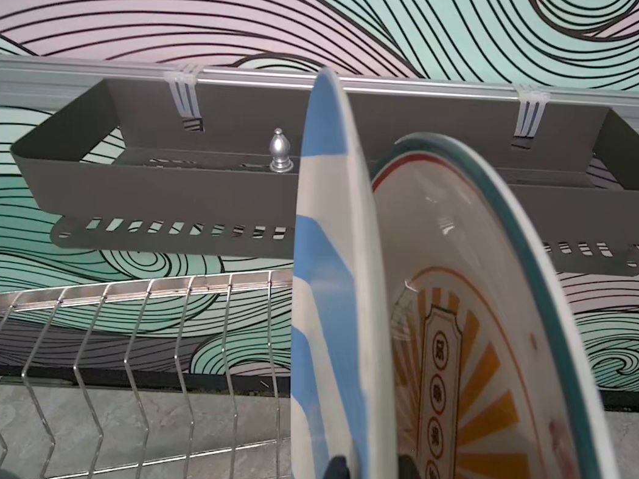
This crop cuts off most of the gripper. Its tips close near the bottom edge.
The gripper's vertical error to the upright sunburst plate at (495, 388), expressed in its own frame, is 3 millimeters up.
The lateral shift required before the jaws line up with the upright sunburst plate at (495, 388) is 36 millimeters to the right.
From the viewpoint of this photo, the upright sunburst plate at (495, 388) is 114 millimeters away.
